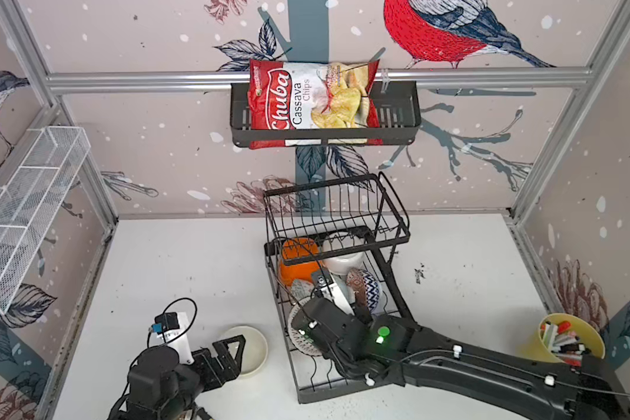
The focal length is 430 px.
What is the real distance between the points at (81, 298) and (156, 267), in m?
0.210
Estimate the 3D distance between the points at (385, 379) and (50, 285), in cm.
82.1
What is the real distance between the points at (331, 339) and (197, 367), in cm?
24.1
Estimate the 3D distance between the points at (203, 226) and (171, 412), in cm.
71.4
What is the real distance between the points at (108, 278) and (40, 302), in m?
0.180
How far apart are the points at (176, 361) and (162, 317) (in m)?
0.124
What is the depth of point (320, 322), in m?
0.574
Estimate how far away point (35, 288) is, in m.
0.941
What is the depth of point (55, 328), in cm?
102.7
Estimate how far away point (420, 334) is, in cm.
54.5
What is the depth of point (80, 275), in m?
1.147
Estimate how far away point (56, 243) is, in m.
1.018
